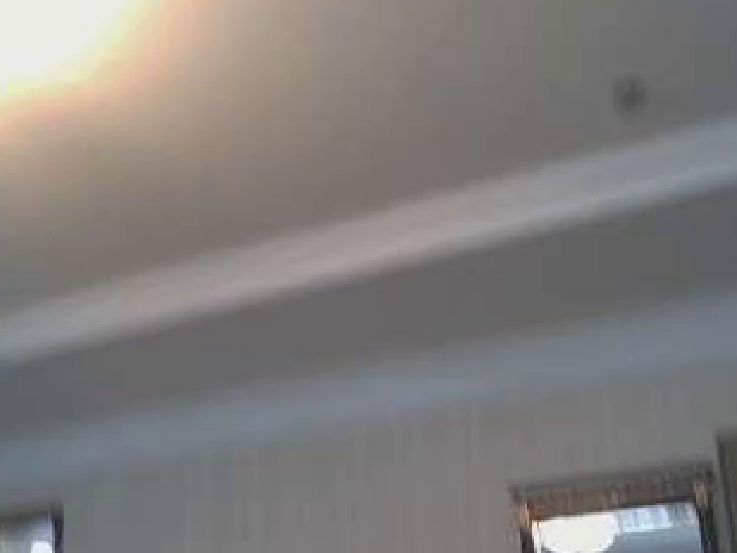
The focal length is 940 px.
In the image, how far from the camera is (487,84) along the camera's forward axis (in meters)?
2.411

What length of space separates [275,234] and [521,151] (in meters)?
0.864

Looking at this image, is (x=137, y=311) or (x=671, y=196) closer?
(x=671, y=196)

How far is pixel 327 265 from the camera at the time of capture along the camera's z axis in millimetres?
3084

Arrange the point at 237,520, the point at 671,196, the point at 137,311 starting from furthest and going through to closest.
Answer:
1. the point at 237,520
2. the point at 137,311
3. the point at 671,196

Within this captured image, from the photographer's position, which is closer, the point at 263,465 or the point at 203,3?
the point at 203,3

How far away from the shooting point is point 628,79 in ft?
7.930

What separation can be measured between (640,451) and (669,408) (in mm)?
191

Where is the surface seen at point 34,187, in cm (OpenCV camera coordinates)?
(-96.1, -25.2, 275.0)

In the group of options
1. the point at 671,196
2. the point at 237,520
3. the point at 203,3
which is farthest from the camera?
the point at 237,520

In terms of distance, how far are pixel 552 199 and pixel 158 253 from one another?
1319 millimetres

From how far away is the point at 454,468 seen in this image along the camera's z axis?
12.199 ft

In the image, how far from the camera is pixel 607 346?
3.617m

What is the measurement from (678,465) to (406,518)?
109.9 centimetres

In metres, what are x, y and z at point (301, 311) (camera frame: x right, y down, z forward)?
(-0.236, 0.130, 3.357)

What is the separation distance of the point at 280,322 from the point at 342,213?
637 millimetres

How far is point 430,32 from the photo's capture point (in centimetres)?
221.8

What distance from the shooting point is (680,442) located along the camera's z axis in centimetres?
336.4

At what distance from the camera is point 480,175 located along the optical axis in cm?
280.4

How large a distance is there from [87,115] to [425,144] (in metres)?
0.896

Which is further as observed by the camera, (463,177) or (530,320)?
(530,320)

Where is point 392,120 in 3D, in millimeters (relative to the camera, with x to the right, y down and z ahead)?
(64, -405, 2537)

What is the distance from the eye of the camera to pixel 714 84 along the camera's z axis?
244.5 cm
